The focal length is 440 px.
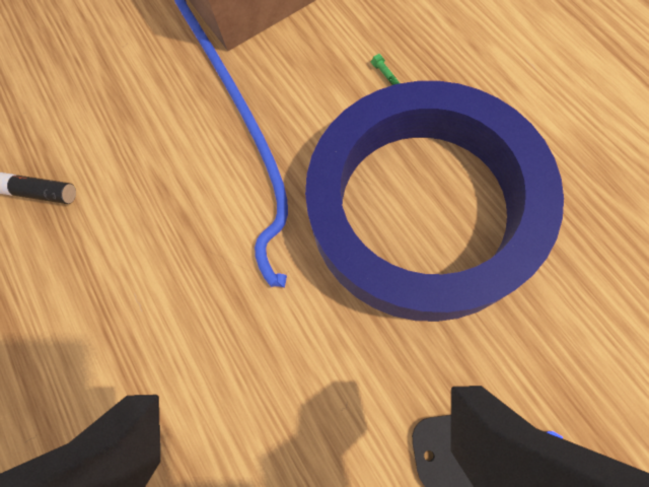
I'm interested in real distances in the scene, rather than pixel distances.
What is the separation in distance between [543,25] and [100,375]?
27.9cm

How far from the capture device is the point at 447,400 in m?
0.18

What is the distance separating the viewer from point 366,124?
195 millimetres

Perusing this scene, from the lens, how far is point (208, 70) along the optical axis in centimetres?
24.0

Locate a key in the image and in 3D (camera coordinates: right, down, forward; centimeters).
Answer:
(442,460), at (4.5, 8.3, 16.9)

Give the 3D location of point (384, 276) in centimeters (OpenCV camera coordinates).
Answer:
(2.4, 1.3, 17.3)

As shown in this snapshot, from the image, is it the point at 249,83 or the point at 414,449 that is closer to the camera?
the point at 414,449

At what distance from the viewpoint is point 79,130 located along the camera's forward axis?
0.23 meters

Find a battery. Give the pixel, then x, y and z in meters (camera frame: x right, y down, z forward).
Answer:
(37,188), at (-0.139, -0.027, 0.212)

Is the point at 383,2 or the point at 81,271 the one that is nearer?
the point at 81,271

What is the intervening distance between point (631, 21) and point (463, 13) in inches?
3.39

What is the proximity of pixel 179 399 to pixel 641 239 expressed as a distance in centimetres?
21.2

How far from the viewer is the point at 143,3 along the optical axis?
259 millimetres

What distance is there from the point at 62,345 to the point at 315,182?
0.443 ft

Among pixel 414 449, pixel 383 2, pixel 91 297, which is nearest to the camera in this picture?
pixel 414 449

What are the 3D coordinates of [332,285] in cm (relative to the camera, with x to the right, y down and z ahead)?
(0.3, 1.9, 19.8)

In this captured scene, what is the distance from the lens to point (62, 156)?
22.9cm

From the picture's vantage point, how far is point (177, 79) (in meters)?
0.24

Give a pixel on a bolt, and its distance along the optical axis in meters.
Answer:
(383, 68), 0.227 meters

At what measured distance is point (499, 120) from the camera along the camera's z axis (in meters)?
0.19
